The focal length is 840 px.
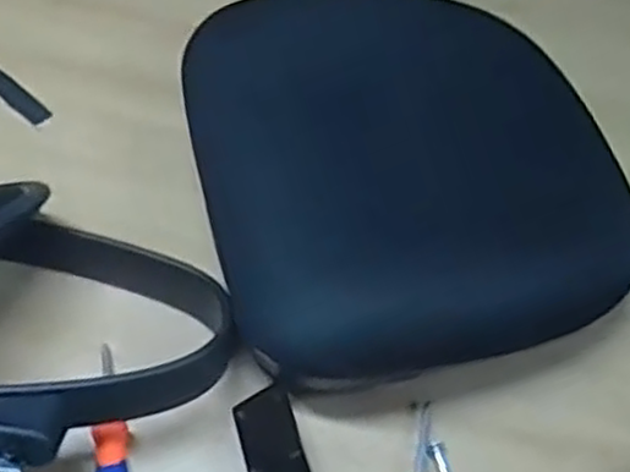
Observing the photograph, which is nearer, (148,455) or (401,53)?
(148,455)

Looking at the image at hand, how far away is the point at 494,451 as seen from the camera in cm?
71.5

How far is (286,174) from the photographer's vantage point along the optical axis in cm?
87.6

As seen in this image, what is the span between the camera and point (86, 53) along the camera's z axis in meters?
0.996

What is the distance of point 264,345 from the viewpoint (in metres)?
0.747

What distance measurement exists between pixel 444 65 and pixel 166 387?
51.5 centimetres

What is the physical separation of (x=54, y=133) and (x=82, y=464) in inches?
15.18

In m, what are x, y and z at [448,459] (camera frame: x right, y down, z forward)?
(0.112, 0.188, 0.703)

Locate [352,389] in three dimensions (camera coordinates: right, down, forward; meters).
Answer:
(0.034, 0.136, 0.745)

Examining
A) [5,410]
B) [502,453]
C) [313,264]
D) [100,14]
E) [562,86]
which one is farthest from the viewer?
[100,14]

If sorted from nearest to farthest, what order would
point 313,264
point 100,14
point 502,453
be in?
point 502,453
point 313,264
point 100,14

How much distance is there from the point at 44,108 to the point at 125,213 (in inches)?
6.51

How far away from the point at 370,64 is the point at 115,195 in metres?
0.328

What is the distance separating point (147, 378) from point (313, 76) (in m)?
0.448

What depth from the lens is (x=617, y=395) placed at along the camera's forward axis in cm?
75.9

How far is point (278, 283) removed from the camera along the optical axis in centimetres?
77.4

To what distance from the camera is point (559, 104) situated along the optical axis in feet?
2.959

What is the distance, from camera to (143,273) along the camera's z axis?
76.8 centimetres

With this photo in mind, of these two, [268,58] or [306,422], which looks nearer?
[306,422]

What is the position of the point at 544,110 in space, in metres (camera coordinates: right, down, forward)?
(0.251, -0.137, 0.910)

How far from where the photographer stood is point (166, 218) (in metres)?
0.875

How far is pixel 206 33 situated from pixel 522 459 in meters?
0.535

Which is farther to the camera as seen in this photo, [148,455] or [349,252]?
[349,252]
